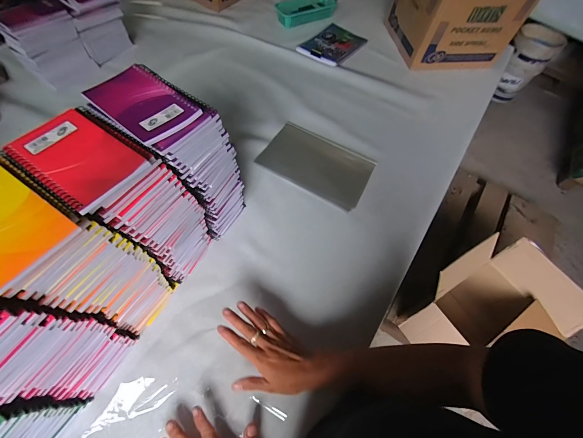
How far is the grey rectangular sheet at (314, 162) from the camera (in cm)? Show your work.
Edge pixels: (270, 141), (365, 189)
Actual span: about 25.7 cm
Apparent span = sqrt((365 - 270)^2 + (189 - 141)^2) = 106 px
Focal length: about 280 px
Distance from the camera = focal length * actual span / apparent span = 280 * 25.7 / 106 = 67.9 cm
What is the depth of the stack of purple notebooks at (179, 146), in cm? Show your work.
Edge pixels: (118, 73), (244, 208)
Actual span: about 30.8 cm
Apparent span = sqrt((244 - 118)^2 + (208 - 73)^2) = 185 px
Distance from the camera = focal length * actual span / apparent span = 280 * 30.8 / 185 = 46.6 cm
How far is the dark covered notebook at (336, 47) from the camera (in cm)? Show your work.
Edge pixels: (296, 50), (367, 40)
Actual span: about 24.3 cm
Apparent span = sqrt((367 - 296)^2 + (50 - 40)^2) = 72 px
Distance from the camera = focal length * actual span / apparent span = 280 * 24.3 / 72 = 94.5 cm
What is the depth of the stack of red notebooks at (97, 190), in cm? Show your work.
Edge pixels: (29, 131), (205, 252)
Actual span: about 32.1 cm
Apparent span = sqrt((205 - 29)^2 + (252 - 131)^2) = 214 px
Distance from the camera = focal length * actual span / apparent span = 280 * 32.1 / 214 = 42.0 cm
